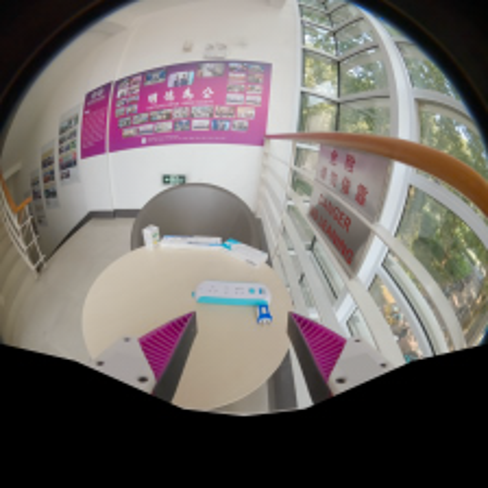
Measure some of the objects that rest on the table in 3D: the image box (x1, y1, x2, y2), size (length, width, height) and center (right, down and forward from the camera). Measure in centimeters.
white power strip: [194, 281, 270, 305], [18.7, 5.7, 3.2], [-2.9, 13.2, 47.9] cm

